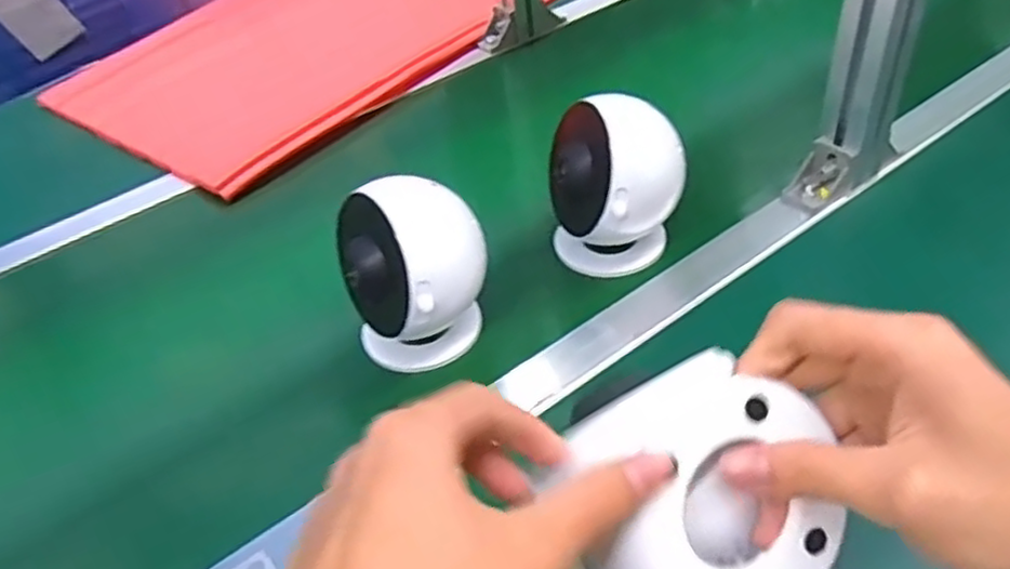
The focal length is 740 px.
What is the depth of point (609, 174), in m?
0.513
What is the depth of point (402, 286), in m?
0.455
